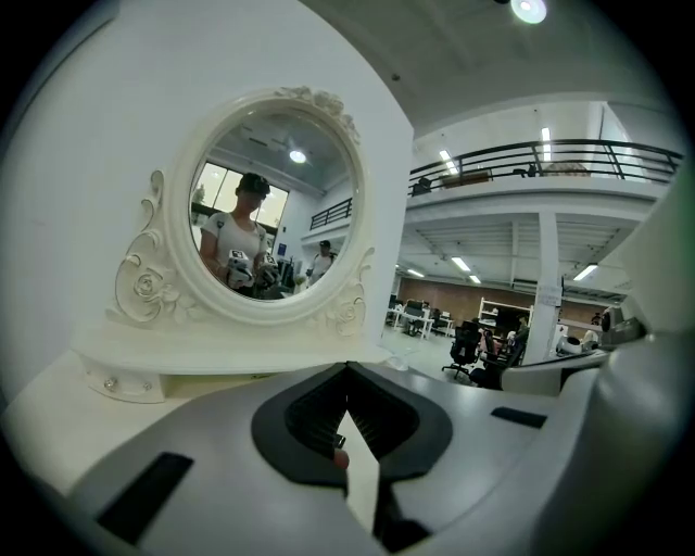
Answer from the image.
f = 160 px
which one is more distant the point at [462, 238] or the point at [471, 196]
The point at [462, 238].

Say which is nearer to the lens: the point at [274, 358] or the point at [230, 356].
The point at [230, 356].

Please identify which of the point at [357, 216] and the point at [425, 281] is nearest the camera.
The point at [357, 216].

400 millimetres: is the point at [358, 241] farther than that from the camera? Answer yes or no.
Yes.

